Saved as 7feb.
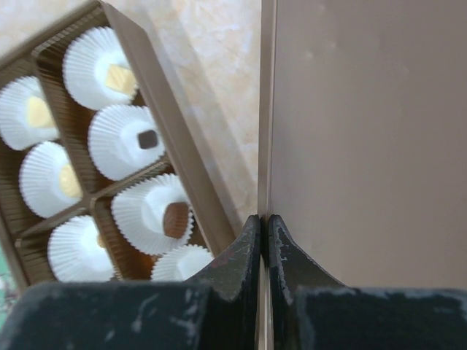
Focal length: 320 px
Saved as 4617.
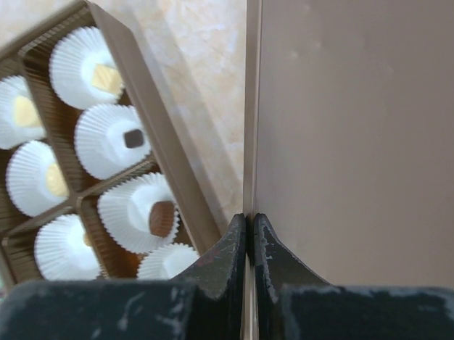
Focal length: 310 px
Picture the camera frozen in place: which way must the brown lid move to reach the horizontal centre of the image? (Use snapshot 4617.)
right
